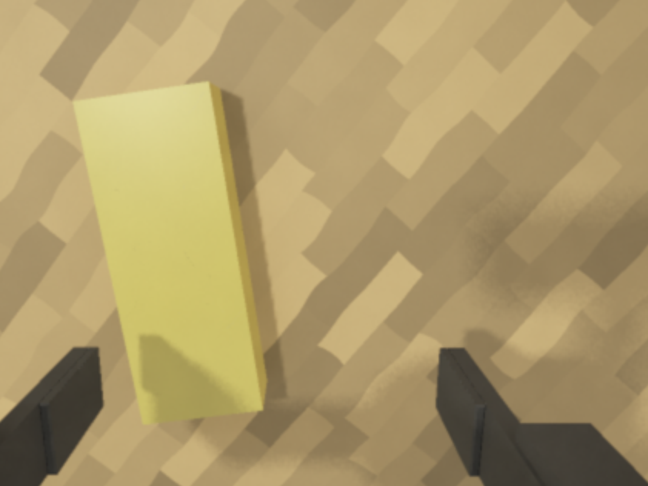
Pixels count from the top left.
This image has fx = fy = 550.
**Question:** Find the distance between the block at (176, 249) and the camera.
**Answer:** 18.3 centimetres.

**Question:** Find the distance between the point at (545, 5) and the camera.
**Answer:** 19.7 centimetres.

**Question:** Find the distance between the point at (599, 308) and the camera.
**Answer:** 21.9 centimetres.

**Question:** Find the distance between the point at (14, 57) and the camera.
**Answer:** 19.3 centimetres.

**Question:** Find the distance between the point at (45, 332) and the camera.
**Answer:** 21.2 centimetres.

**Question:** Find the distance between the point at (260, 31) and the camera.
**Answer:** 19.5 centimetres.

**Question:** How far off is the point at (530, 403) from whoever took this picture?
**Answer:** 22.6 centimetres.

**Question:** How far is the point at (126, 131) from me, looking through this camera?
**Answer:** 17.5 centimetres.

